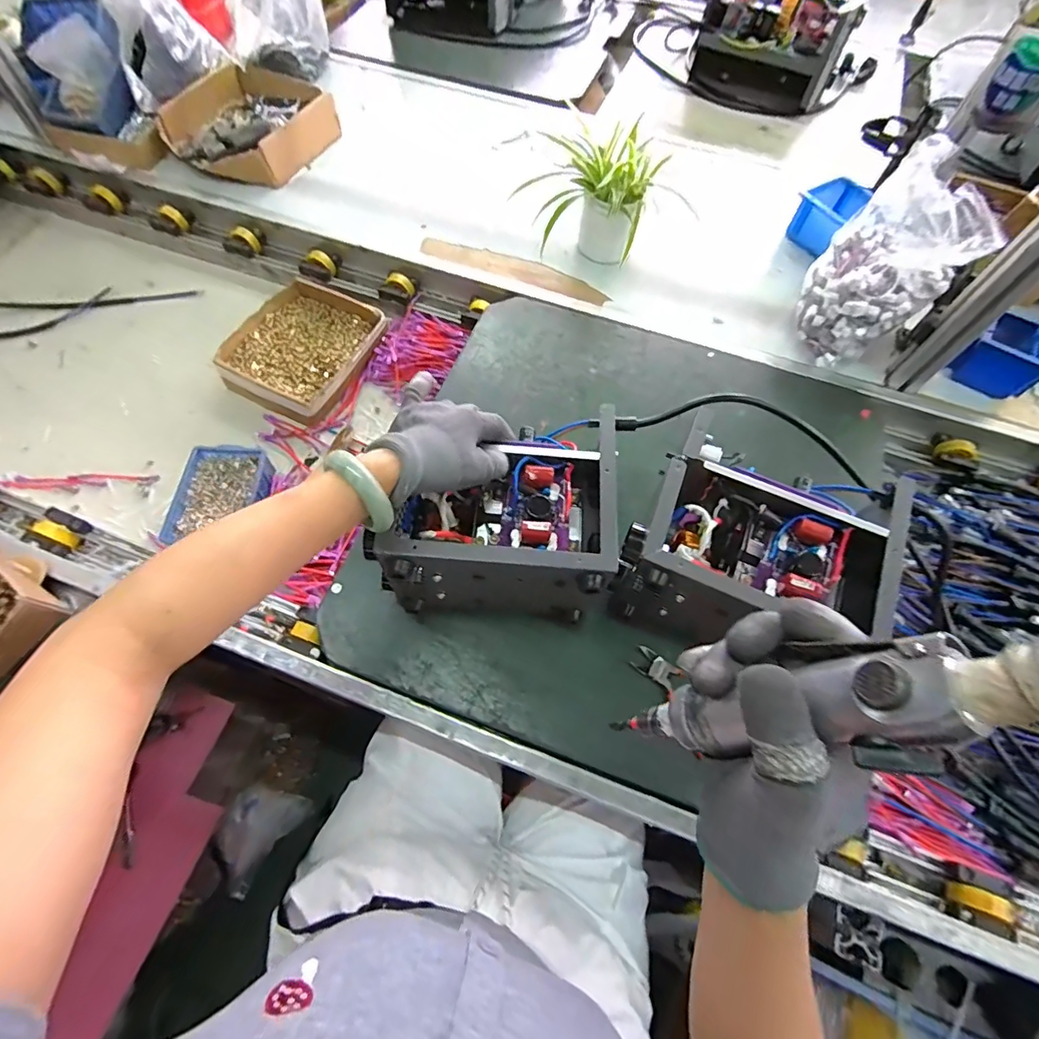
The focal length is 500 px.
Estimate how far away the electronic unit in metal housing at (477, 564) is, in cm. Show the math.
Edges: (366, 553), (619, 551)
Physical size ≈ 25.5 cm
Size in pixels = √((619 − 366)² + (553 − 551)²) = 253 px
Distance from the camera = focal length × physical size ÷ size in pixels = 500 × 25.5 ÷ 253 = 50.4 cm
